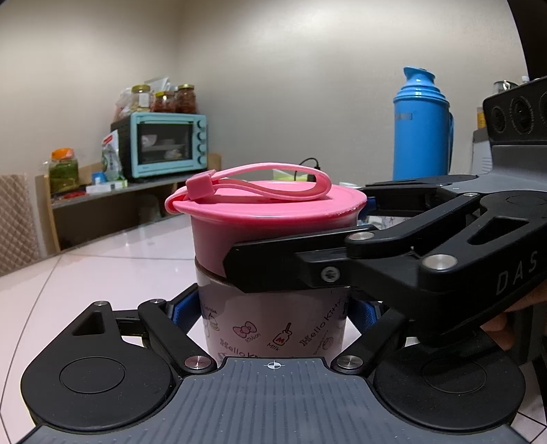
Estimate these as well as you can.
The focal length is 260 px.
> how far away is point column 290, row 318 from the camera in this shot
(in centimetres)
About 10.0 centimetres
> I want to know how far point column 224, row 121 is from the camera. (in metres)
About 1.220 metres
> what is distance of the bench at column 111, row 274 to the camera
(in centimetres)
About 31.0 centimetres
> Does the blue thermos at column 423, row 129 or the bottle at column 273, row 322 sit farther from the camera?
The blue thermos
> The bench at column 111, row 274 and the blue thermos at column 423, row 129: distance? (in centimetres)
About 58.1 centimetres
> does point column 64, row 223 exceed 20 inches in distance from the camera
Yep
